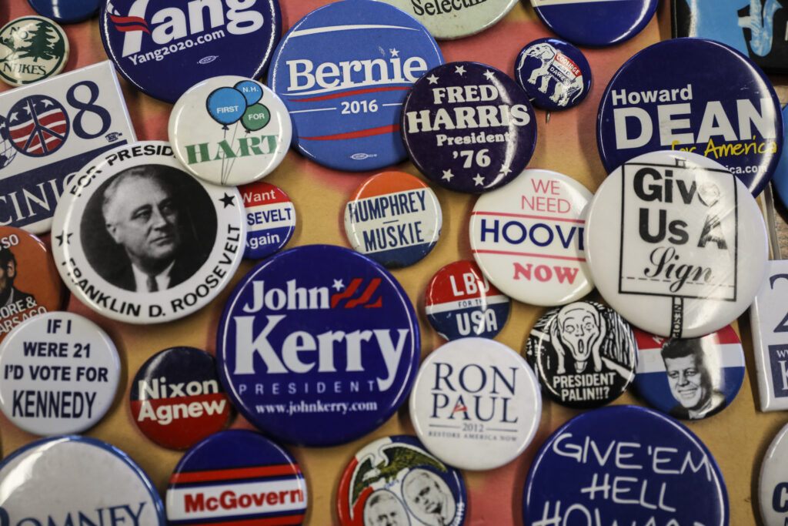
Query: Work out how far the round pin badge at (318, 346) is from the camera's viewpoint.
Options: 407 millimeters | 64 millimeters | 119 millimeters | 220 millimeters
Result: 220 millimeters
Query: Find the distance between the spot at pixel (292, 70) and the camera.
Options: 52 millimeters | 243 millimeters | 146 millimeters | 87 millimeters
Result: 243 millimeters
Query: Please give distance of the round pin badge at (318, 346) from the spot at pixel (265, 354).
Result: 15 millimeters
